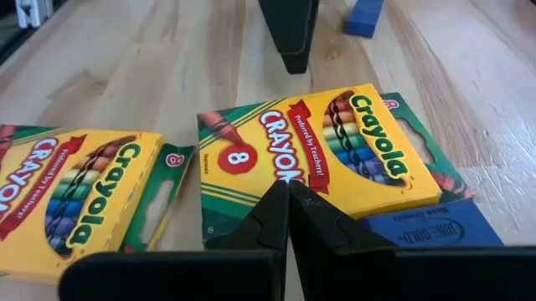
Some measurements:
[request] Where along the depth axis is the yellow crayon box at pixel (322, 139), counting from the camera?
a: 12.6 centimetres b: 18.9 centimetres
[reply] a: 12.6 centimetres
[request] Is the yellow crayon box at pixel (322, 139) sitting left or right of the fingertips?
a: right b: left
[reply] a: right
